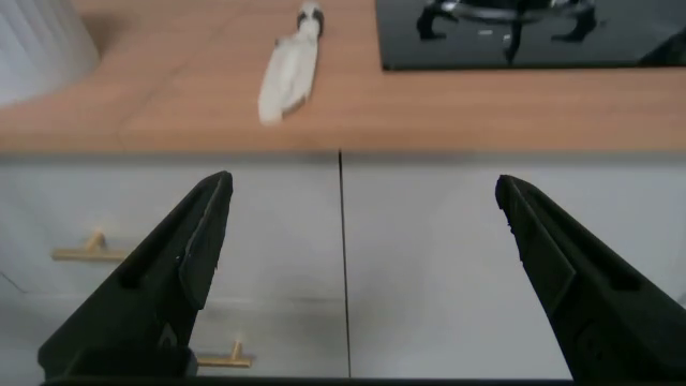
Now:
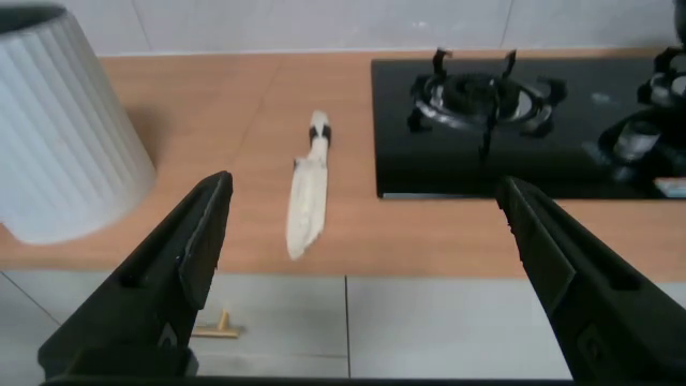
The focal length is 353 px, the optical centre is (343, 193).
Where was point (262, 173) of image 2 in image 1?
[234, 56]
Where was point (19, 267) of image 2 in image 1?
out of view
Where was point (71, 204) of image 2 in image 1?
out of view
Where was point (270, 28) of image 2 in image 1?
out of view
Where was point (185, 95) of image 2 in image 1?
[154, 5]
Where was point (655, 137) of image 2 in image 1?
out of view
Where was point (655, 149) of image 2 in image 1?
out of view
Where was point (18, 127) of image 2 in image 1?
out of view
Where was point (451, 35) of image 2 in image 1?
out of view
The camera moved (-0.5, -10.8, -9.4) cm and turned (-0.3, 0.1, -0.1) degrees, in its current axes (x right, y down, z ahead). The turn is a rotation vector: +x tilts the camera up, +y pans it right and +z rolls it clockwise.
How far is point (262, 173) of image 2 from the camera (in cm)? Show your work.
Match in image 1: (234, 56)
Lens distortion: small
Without the rotation = (234, 56) rotated by (0.3, -0.1, 0.1) degrees = (233, 54)
Shift in y = 54 - 173 = -119 px
Pixels from centre = 54 - 193 = -139 px
Depth = (focal length · move down - pixels from centre · move ahead) / shift = (353 · (-10.8) - (-139) · (-9.4)) / (-119) = (-3812.4 - 1306.6) / (-119) = -5119 / (-119) = 43.0 cm
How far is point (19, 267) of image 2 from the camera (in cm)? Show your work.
Match in image 1: out of view, so can't triangulate
Depth by eye ≈ 34.0 cm
